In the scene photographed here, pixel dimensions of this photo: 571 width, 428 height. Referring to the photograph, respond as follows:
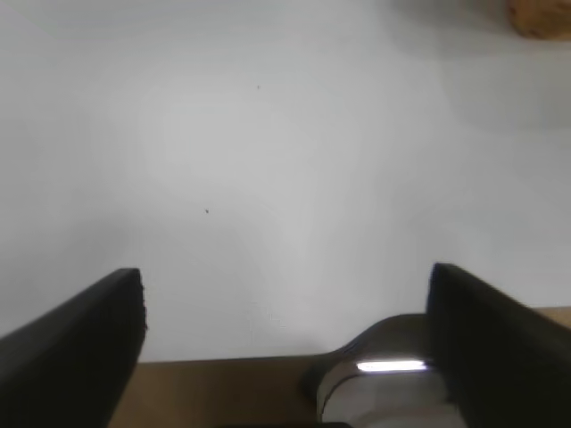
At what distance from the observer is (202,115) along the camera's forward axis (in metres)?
0.32

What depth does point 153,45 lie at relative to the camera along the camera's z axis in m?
0.33

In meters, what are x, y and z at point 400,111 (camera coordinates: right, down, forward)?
(0.077, -0.065, 0.329)

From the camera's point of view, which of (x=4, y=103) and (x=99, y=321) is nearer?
(x=99, y=321)

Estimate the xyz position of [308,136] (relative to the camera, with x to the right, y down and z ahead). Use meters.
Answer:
(0.011, -0.046, 0.324)

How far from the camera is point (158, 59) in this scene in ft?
1.07

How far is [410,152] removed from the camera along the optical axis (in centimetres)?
32.5

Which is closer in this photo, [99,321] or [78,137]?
[99,321]

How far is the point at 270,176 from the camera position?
319mm

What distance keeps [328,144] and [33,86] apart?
0.21 metres

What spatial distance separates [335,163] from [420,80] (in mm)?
88

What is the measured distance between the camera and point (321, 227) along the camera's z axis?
0.32 m

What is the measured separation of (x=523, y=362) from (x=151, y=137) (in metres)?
0.28

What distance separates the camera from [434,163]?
324mm

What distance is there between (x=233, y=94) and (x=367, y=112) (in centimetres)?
9.6

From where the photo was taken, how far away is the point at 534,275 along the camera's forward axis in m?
0.33

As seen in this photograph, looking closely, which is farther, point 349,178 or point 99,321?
point 349,178

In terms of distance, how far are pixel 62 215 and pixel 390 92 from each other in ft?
0.81

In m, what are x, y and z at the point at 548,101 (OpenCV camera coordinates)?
(0.183, -0.072, 0.332)

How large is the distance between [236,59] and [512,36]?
0.659 feet

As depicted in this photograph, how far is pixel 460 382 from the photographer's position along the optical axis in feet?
0.35
